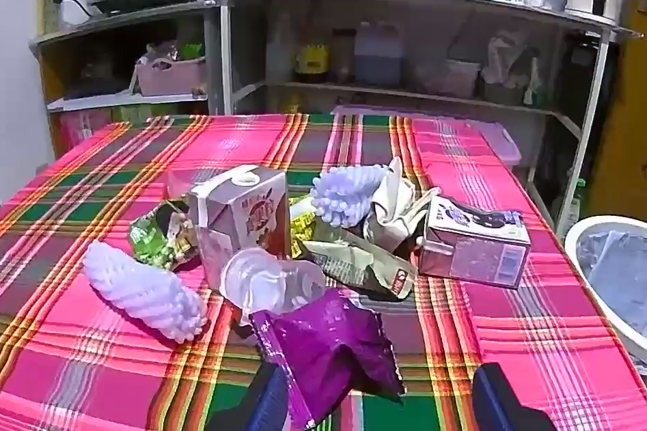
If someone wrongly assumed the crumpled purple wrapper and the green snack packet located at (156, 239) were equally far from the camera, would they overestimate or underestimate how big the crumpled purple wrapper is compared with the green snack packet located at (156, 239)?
overestimate

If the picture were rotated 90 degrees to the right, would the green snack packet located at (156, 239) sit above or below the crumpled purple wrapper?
above

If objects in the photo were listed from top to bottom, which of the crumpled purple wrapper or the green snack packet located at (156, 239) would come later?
the crumpled purple wrapper

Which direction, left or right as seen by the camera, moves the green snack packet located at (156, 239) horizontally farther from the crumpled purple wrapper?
left

